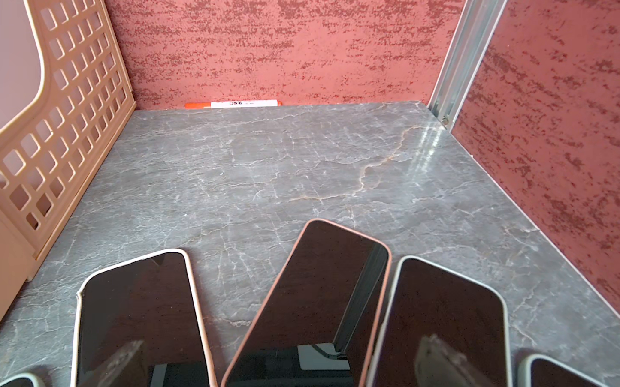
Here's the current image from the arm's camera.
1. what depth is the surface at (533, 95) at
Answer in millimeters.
It's about 363 millimeters away.
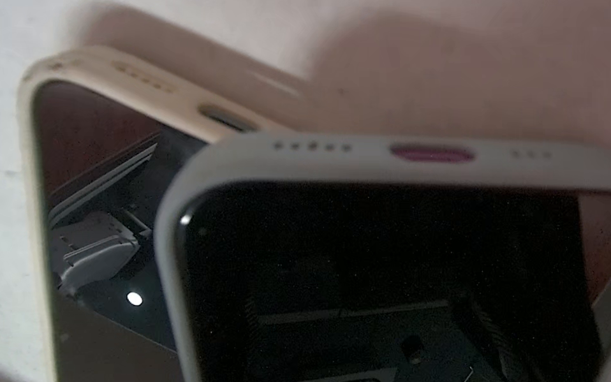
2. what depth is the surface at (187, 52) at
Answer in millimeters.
It's about 80 millimeters away.
